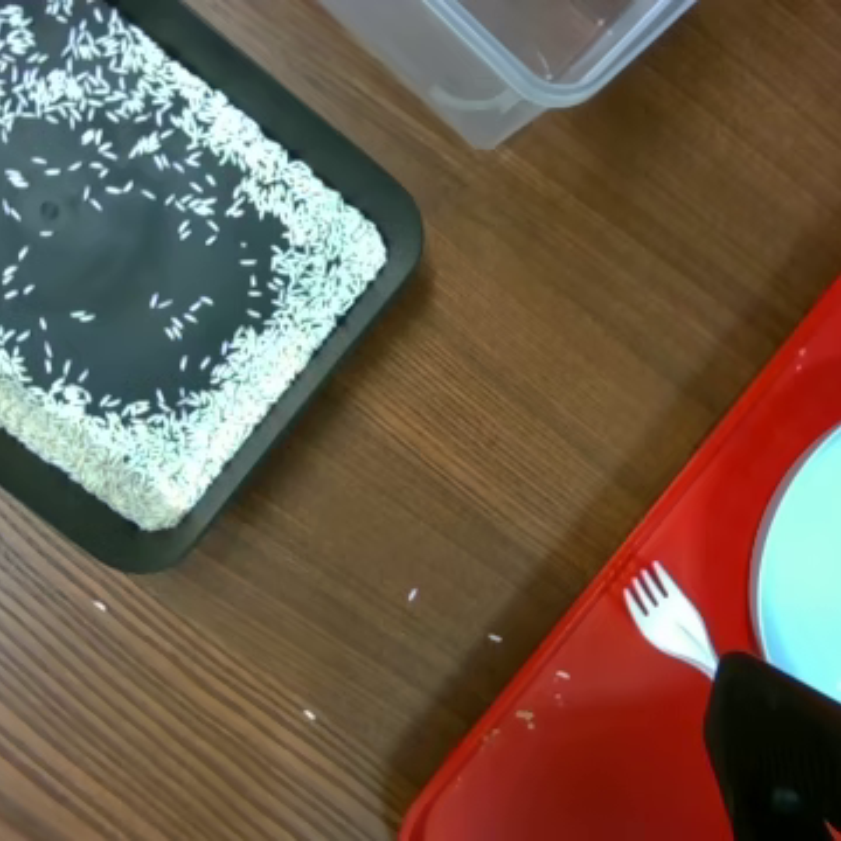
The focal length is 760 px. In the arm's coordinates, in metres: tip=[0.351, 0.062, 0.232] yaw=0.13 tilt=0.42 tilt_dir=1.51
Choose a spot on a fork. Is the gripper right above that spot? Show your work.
Fork: pixel (664, 615)
Going straight down, the gripper lands at: (298, 473)
Error right in the picture ≈ 0.170 m
Error up in the picture ≈ -0.065 m
Picture right, in the arm's axes = (cos(yaw), sin(yaw)) = (cos(0.13), sin(0.13)) = (0.992, 0.130)
Picture up, in the arm's axes = (-sin(yaw), cos(yaw)) = (-0.130, 0.992)
Move = error right * picture right + error up * picture up = 0.170 * (0.992, 0.130) + (-0.065) * (-0.130, 0.992) = (0.177, -0.042) m
Goal = tip + move = (0.351, 0.062) + (0.177, -0.042) = (0.528, 0.020) m
Length of the move = sqrt(0.177^2 + (-0.042)^2) = 0.182 m
Lined up (within 0.02 m)? 0.182 >= 0.02, so no
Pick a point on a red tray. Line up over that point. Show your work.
Red tray: pixel (575, 762)
Going straight down, the gripper lands at: (298, 473)
Error right in the picture ≈ 0.131 m
Error up in the picture ≈ -0.136 m
Picture right, in the arm's axes = (cos(yaw), sin(yaw)) = (cos(0.13), sin(0.13)) = (0.992, 0.130)
Picture up, in the arm's axes = (-sin(yaw), cos(yaw)) = (-0.130, 0.992)
Move = error right * picture right + error up * picture up = 0.131 * (0.992, 0.130) + (-0.136) * (-0.130, 0.992) = (0.148, -0.118) m
Goal = tip + move = (0.351, 0.062) + (0.148, -0.118) = (0.499, -0.056) m
Length of the move = sqrt(0.148^2 + (-0.118)^2) = 0.189 m
Lined up to begin with (within 0.02 m)? 0.189 >= 0.02, so no
